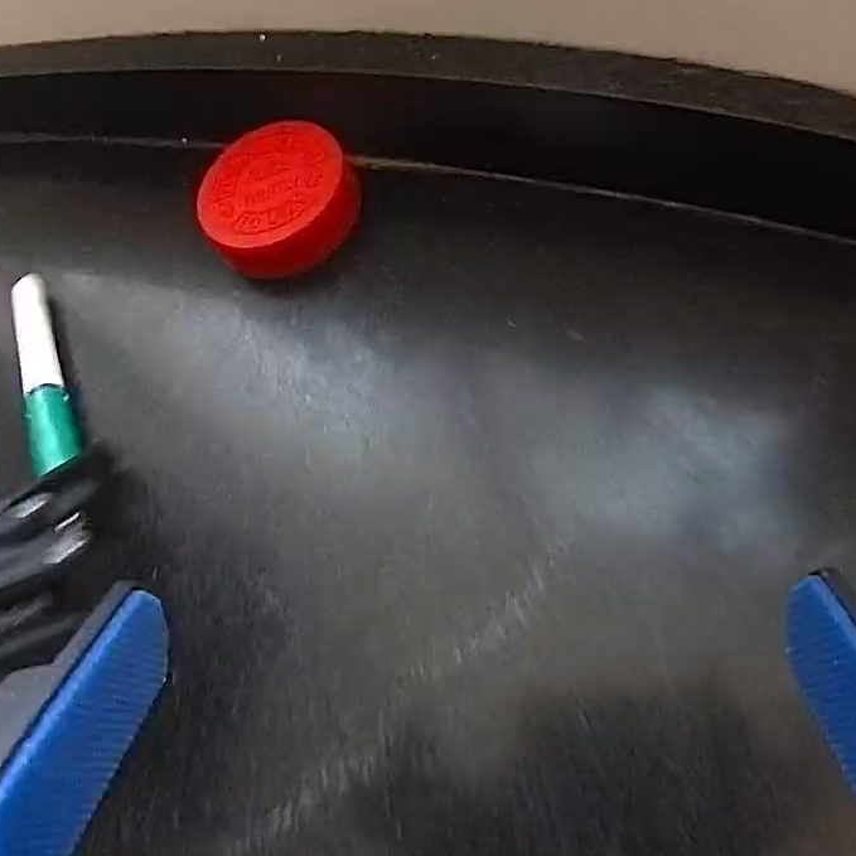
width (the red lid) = 4.9 centimetres
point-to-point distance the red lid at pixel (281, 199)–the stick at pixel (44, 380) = 9.2 centimetres
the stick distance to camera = 20.9 centimetres
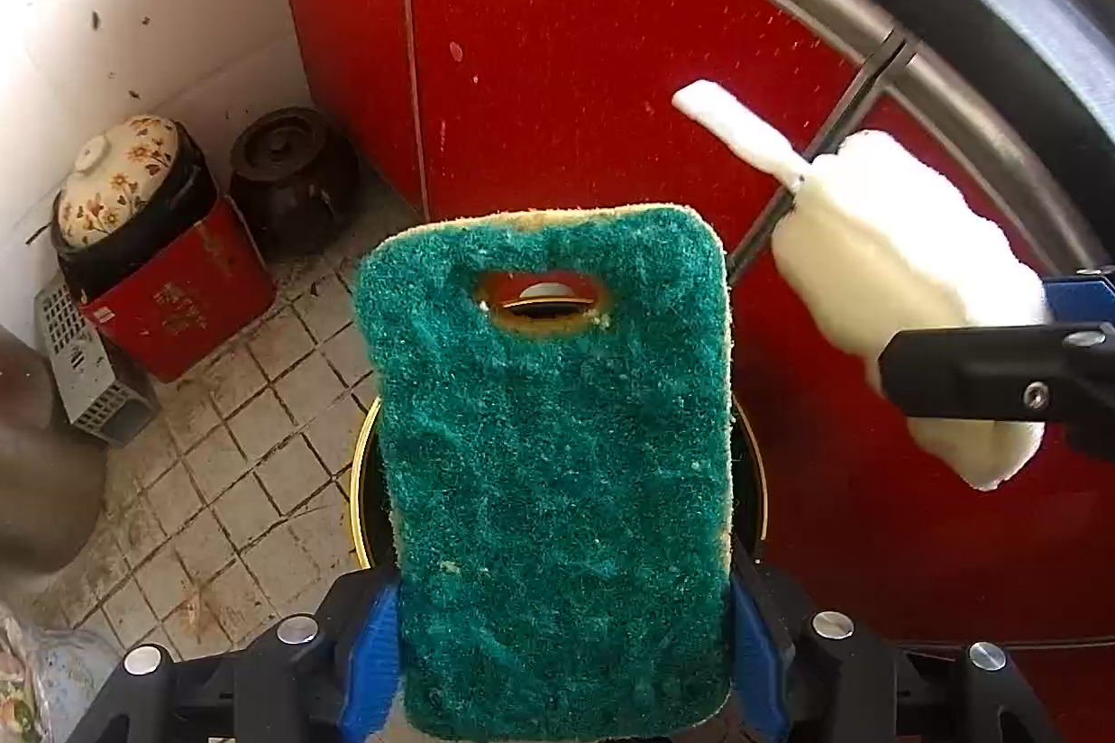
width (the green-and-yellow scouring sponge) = 5.7 centimetres
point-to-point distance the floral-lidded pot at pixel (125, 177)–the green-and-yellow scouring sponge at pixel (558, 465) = 74.9 centimetres
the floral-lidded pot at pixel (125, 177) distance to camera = 51.1 centimetres
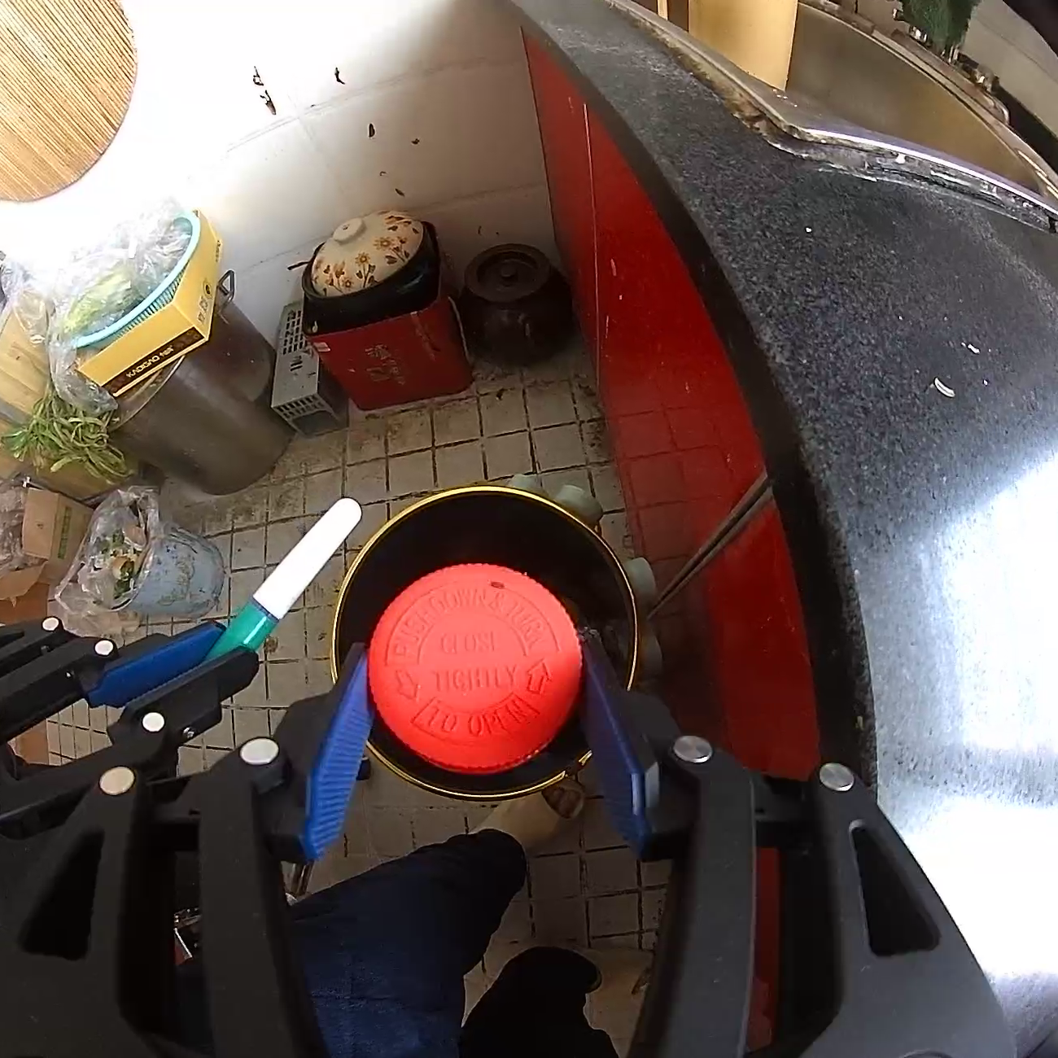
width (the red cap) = 4.7 centimetres
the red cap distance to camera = 10.4 centimetres
